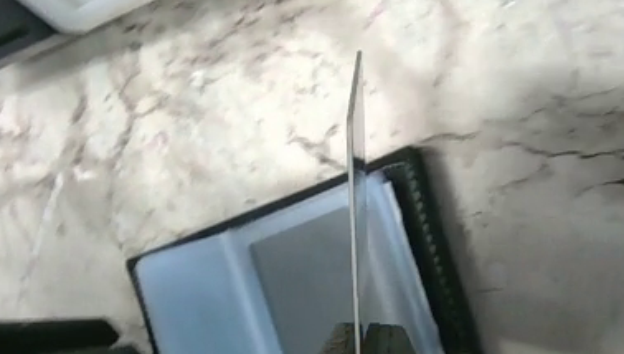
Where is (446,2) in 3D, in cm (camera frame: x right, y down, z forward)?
(3.4, -4.3, 18.2)

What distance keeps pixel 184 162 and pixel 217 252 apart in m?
0.04

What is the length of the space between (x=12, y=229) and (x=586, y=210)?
31.7 centimetres

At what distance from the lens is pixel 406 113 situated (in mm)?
195

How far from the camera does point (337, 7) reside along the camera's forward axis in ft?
0.68

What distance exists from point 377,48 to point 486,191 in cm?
5.0

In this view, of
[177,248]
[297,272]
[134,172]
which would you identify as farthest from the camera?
[134,172]

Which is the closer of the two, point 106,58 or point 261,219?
point 261,219

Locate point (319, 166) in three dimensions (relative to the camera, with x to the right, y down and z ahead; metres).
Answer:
(0.003, -0.003, 0.223)

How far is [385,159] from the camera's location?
19.8 cm

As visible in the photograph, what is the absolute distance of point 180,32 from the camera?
0.26 m

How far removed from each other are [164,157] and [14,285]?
175mm

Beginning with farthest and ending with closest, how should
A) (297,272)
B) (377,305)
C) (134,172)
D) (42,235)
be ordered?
(42,235) > (134,172) > (297,272) > (377,305)

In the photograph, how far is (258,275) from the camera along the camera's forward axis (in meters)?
0.24

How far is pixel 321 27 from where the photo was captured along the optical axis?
0.21 meters

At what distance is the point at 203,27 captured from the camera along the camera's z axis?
0.827ft

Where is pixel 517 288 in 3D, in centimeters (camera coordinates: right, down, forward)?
(5.3, 2.8, 17.7)

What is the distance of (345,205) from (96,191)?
6.03 inches

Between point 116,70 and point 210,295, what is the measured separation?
0.10 metres

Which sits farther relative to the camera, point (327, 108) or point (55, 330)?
point (55, 330)

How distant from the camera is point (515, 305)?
0.18m

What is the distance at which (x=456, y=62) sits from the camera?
0.18 metres

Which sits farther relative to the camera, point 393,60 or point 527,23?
point 393,60
